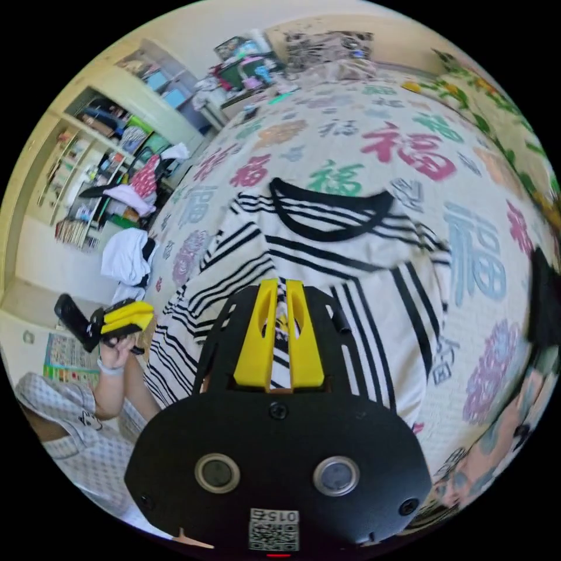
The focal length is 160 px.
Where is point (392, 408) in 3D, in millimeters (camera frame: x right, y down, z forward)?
(136, 149, 138)

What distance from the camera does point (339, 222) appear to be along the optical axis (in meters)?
0.220

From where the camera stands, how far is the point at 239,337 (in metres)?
0.076

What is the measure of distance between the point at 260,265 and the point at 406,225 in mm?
226

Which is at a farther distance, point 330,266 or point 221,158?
point 221,158

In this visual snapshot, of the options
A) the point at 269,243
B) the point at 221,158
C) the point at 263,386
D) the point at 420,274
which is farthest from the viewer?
the point at 221,158

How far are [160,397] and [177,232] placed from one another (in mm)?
477

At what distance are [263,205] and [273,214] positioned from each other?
38 millimetres

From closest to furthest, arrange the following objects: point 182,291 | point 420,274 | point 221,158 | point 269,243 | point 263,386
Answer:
1. point 263,386
2. point 420,274
3. point 269,243
4. point 182,291
5. point 221,158

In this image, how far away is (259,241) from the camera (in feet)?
0.902

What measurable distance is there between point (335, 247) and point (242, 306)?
168mm

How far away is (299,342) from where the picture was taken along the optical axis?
0.073 metres

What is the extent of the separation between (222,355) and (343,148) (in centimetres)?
38.9

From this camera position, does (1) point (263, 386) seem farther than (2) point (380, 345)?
No

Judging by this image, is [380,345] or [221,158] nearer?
[380,345]

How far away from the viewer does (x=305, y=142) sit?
11.79 inches

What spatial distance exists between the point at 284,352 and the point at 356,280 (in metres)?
0.133

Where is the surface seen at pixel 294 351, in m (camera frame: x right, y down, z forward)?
(0.006, 0.029, 0.070)

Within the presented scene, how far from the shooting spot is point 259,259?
26.5cm

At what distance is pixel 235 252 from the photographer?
0.293 meters

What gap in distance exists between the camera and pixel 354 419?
0.131 ft

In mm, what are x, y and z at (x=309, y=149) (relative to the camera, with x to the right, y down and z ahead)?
(61, -296, 286)

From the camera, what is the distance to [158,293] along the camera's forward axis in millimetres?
397
